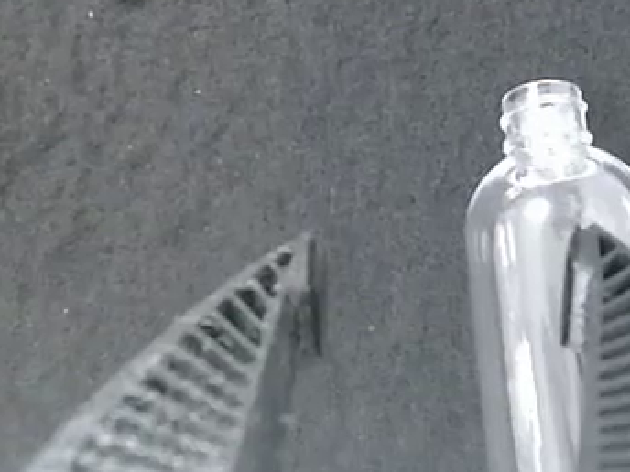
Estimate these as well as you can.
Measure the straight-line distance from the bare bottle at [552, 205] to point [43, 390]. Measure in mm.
Around 130 mm.
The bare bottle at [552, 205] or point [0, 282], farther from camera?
Looks like point [0, 282].
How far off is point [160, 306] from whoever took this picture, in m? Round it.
About 0.21 m from the camera.
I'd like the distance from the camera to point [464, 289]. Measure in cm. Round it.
Looks like 20 cm.
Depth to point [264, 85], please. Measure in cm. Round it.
Point [264, 85] sits about 22 cm away.
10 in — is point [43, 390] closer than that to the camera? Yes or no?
Yes.
